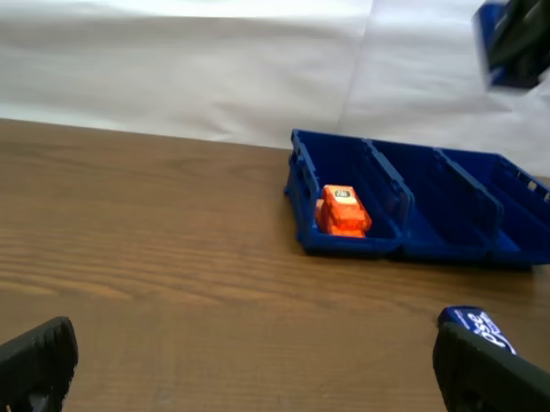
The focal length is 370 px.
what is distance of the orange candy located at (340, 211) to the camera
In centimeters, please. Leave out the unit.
39.1
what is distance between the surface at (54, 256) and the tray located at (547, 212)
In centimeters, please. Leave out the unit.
52.1
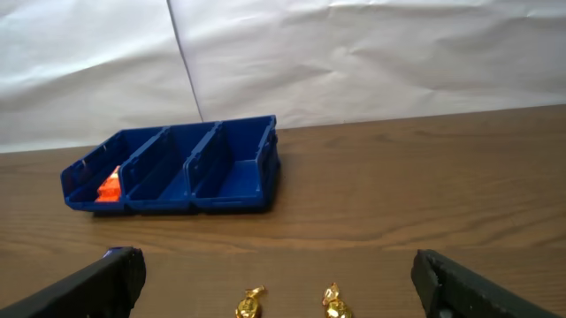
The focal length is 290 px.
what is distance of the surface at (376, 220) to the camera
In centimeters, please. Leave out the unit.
34.9
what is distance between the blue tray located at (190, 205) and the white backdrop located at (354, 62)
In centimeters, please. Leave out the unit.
36.8
